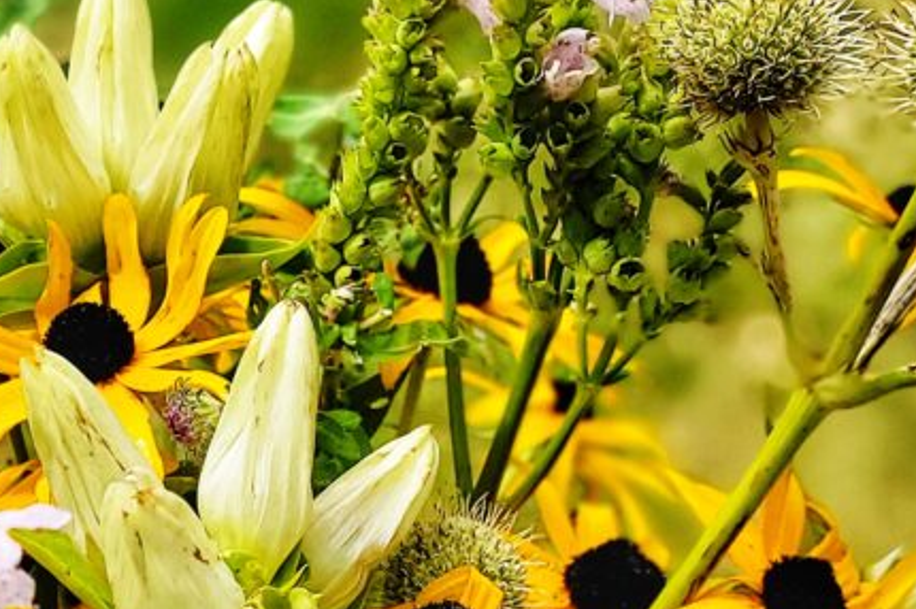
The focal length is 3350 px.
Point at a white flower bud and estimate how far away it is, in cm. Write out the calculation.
Position in the image: (265, 441)
Endpoints: (246, 556), (290, 303)
Size in pixels = sqrt((290 - 246)^2 + (556 - 303)^2) = 257 px
Physical size: about 3.3 cm
Distance from the camera = focal length * physical size / size in pixels = 3350 * 3.3 / 257 = 43.0 cm
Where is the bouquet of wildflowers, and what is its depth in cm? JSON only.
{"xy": [356, 552], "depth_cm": 43.6}
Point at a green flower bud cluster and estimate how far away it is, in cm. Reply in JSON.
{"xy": [388, 116], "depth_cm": 43.7}
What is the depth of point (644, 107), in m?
0.43
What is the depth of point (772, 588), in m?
0.46
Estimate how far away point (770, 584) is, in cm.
46.1
